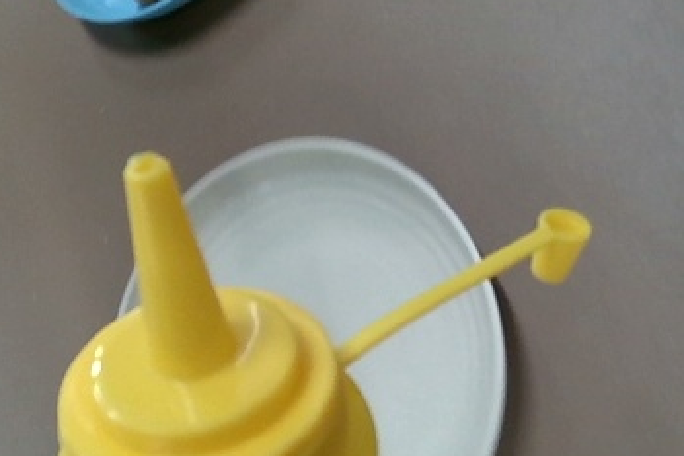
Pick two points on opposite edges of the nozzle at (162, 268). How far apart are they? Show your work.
Real size ≈ 2.8 cm
Edges: (125, 167), (203, 375)
Size in pixels = √((203 - 125)² + (375 - 167)²) = 222 px
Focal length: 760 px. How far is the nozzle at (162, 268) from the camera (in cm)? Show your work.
Depth = focal length × real size / size in pixels = 760 × 2.8 / 222 = 9.6 cm
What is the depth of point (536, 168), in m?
0.304
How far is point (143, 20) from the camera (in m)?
0.456
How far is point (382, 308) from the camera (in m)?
0.320
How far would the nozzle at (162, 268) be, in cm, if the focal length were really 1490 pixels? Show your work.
Depth = focal length × real size / size in pixels = 1490 × 2.8 / 222 = 18.8 cm
